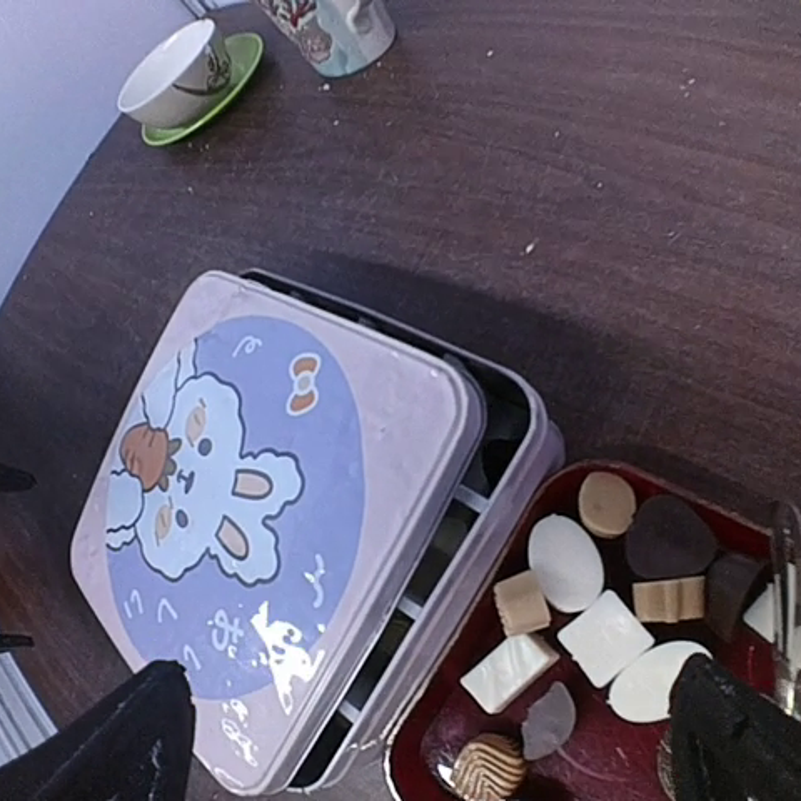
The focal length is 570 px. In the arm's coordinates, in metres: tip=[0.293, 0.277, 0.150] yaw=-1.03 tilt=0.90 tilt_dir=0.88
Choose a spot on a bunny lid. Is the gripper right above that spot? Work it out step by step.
Bunny lid: pixel (262, 518)
Spot straight below the gripper: (557, 661)
Gap right in the image ≈ -0.088 m
Gap up in the image ≈ 0.053 m
Image right, in the arm's axes = (cos(yaw), sin(yaw)) = (cos(-1.03), sin(-1.03)) = (0.515, -0.857)
Image up, in the arm's axes = (-sin(yaw), cos(yaw)) = (0.857, 0.515)
Move = gap right × image right + gap up × image up = -0.088 × (0.515, -0.857) + 0.053 × (0.857, 0.515) = (0.000, 0.103) m
Goal = tip + move = (0.293, 0.277) + (0.000, 0.103) = (0.293, 0.380) m
Length of the move = √(0.000² + 0.103²) = 0.103 m
Lined up (within 0.02 m)? 0.103 ≥ 0.02, so no
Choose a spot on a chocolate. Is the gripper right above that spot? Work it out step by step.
Chocolate: pixel (604, 634)
Spot straight below the gripper: (557, 661)
Gap right in the image ≈ 0.020 m
Gap up in the image ≈ 0.009 m
Image right, in the arm's axes = (cos(yaw), sin(yaw)) = (cos(-1.03), sin(-1.03)) = (0.515, -0.857)
Image up, in the arm's axes = (-sin(yaw), cos(yaw)) = (0.857, 0.515)
Move = gap right × image right + gap up × image up = 0.020 × (0.515, -0.857) + 0.009 × (0.857, 0.515) = (0.018, -0.013) m
Goal = tip + move = (0.293, 0.277) + (0.018, -0.013) = (0.311, 0.264) m
Length of the move = √(0.018² + (-0.013)²) = 0.022 m
Lined up (within 0.02 m)? 0.022 ≥ 0.02, so no
